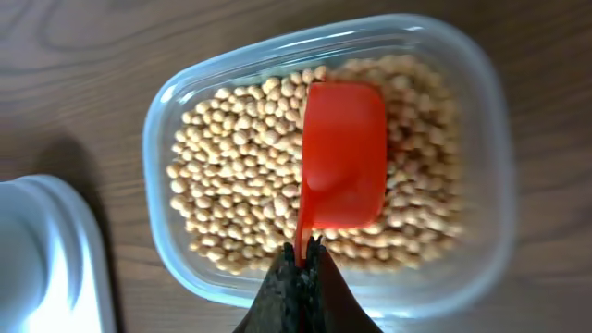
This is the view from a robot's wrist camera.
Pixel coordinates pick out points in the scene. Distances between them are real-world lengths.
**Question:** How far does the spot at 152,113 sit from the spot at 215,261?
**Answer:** That's roughly 82 mm.

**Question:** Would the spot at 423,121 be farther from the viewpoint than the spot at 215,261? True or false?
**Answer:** false

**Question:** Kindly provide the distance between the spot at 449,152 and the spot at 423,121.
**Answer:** Roughly 17 mm in a straight line.

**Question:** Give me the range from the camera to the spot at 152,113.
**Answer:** It's 152 mm away.

